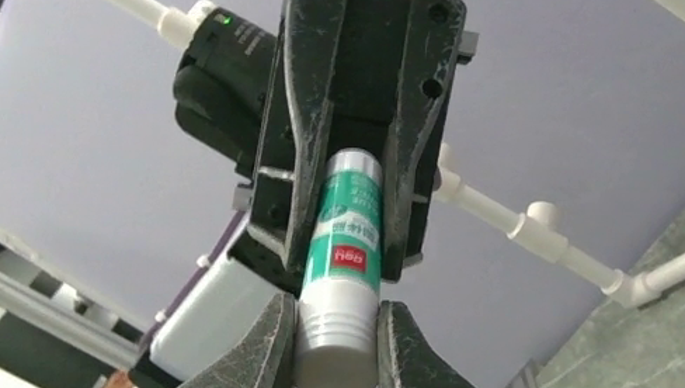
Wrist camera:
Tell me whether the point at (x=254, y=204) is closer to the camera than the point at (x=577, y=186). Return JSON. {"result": true}
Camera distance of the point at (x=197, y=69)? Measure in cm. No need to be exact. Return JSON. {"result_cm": 32}
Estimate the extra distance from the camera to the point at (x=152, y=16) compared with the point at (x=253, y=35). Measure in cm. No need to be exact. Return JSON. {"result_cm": 34}
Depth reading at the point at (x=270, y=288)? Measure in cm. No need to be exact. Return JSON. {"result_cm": 41}
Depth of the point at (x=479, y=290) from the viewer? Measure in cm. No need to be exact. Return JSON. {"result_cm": 83}
